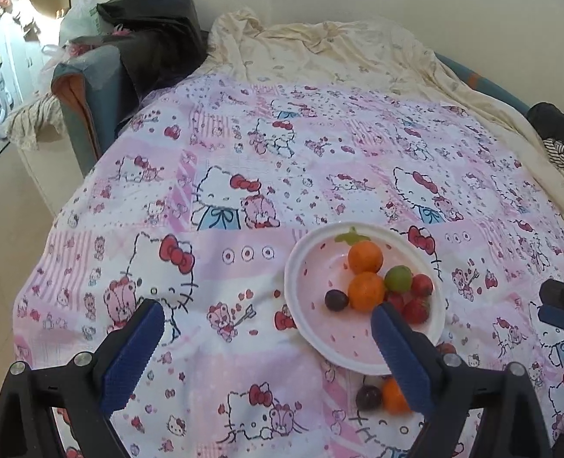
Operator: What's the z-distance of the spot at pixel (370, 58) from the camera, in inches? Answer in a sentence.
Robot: The spot at pixel (370, 58) lies at roughly 43.0 in from the camera.
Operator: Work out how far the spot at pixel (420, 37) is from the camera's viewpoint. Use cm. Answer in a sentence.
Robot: Along the camera's viewing axis, the spot at pixel (420, 37) is 116.2 cm out.
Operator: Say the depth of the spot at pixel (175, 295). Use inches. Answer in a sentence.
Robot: From where the picture was taken, the spot at pixel (175, 295) is about 9.9 in away.
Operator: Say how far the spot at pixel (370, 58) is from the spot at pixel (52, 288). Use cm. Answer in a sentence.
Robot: The actual distance between the spot at pixel (370, 58) and the spot at pixel (52, 288) is close to 146.3 cm.
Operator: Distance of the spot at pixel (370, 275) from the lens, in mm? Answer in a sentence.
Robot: From the lens, the spot at pixel (370, 275) is about 276 mm away.
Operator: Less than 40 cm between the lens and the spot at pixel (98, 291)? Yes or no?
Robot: Yes.
